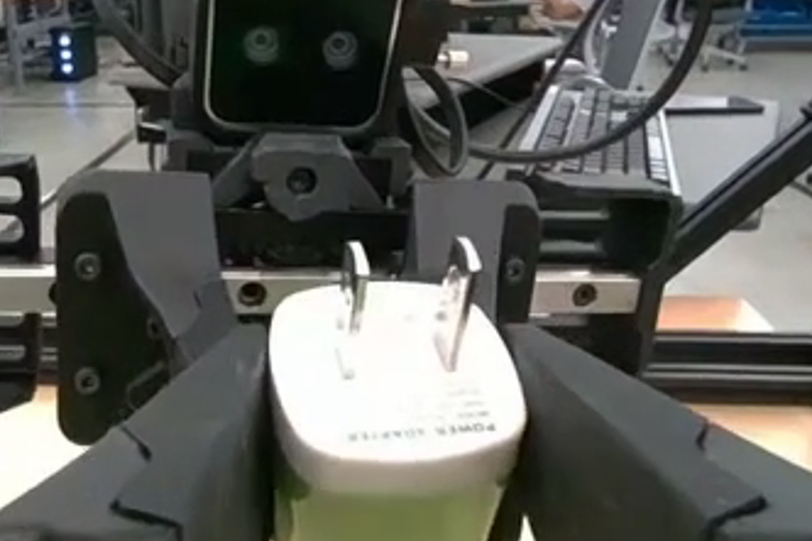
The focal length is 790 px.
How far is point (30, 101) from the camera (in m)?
5.635
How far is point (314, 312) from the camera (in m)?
0.099
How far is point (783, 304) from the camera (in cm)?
254.3
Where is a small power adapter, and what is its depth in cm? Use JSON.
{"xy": [402, 414], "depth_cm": 8.6}
